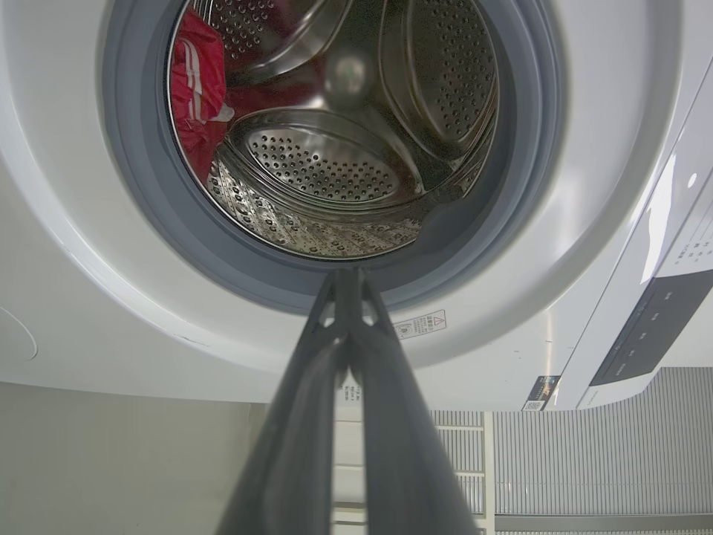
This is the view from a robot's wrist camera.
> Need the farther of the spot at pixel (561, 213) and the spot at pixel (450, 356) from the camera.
spot at pixel (450, 356)
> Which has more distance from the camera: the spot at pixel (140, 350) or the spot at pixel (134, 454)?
spot at pixel (134, 454)
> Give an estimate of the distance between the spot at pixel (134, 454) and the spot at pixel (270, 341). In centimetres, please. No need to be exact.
64
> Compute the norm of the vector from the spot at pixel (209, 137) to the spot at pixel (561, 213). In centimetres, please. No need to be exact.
46
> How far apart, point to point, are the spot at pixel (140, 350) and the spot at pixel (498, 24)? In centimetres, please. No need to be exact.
43
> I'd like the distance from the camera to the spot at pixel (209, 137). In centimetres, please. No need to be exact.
52
